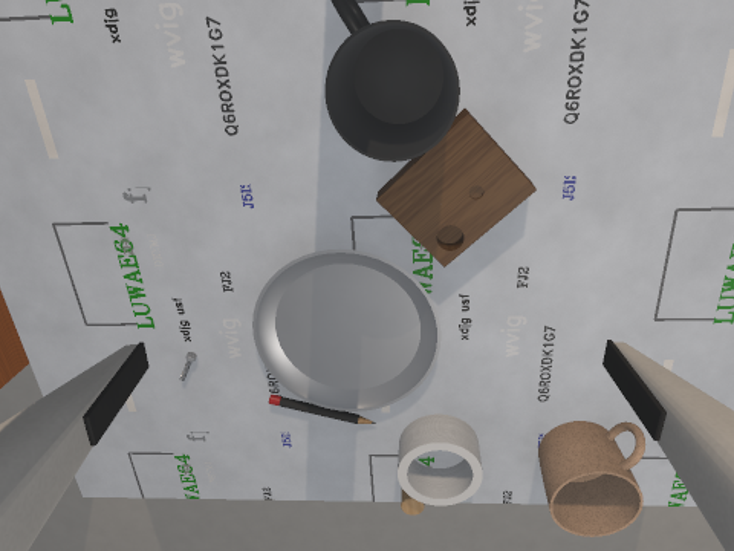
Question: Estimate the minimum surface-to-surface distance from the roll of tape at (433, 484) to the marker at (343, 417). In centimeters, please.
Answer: 3.6 centimeters

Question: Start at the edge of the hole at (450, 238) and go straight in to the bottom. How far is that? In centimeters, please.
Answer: 1.8 centimeters

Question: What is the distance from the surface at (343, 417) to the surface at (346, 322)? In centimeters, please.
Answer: 12.7 centimeters

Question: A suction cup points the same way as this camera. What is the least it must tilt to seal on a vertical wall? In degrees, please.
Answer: 64°

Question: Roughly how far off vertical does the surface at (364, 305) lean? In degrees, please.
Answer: 90°

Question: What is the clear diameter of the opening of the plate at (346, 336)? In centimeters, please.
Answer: 19.7 centimeters

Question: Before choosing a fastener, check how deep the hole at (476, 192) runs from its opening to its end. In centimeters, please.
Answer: 0.4 centimeters

